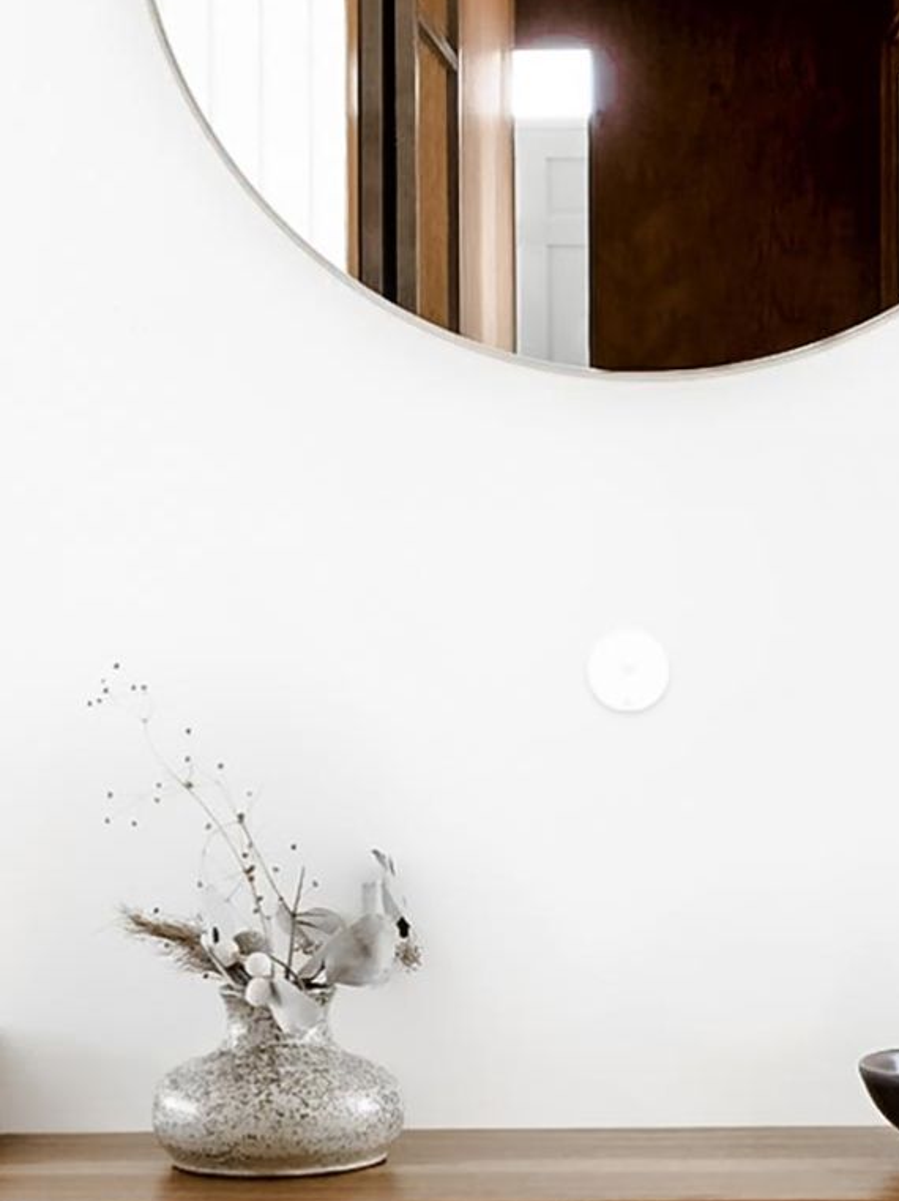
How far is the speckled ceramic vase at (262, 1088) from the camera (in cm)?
149.9
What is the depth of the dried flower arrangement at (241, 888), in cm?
157.7
